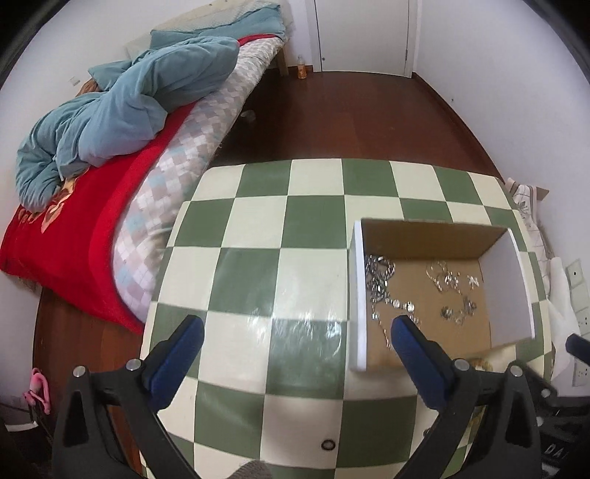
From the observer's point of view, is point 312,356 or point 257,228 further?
point 257,228

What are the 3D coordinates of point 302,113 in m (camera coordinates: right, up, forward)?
(0.034, 0.844, 1.210)

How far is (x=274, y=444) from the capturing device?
160 mm

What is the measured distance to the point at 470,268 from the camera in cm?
21.7

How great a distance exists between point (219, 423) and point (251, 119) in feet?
4.74

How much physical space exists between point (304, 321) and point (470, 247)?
0.671 feet

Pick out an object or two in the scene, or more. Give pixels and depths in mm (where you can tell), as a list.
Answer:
- cardboard box (435, 239): 196 mm
- small dark ring (327, 445)
- bed (121, 172): 319 mm

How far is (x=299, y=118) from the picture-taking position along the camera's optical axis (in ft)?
3.88

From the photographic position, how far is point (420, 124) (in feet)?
3.56

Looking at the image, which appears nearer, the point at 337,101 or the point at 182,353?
the point at 182,353

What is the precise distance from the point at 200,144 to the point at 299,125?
905mm

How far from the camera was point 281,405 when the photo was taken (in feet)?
0.59

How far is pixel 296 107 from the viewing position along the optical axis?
1260 millimetres

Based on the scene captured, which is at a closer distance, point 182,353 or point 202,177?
point 182,353

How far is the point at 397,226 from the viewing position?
0.18 meters

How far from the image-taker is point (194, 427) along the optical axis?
6.70 inches

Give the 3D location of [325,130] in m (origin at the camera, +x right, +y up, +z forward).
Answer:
(0.157, 0.645, 1.090)

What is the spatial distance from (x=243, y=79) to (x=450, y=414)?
0.90 metres
